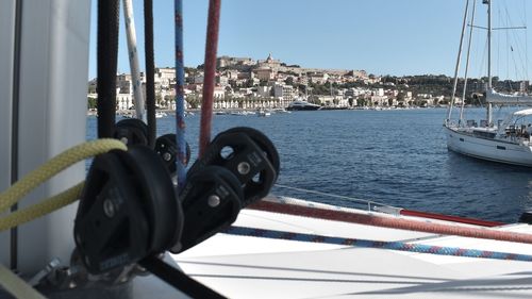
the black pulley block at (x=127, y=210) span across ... 0.080 meters
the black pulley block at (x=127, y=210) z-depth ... 0.643 meters
